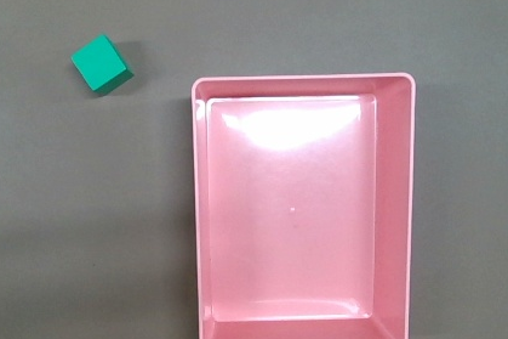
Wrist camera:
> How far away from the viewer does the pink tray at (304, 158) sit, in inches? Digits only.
24.1
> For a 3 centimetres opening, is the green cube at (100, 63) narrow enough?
No
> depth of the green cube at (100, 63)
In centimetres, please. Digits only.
55.4
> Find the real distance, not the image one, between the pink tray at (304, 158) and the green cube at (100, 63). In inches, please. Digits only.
11.0
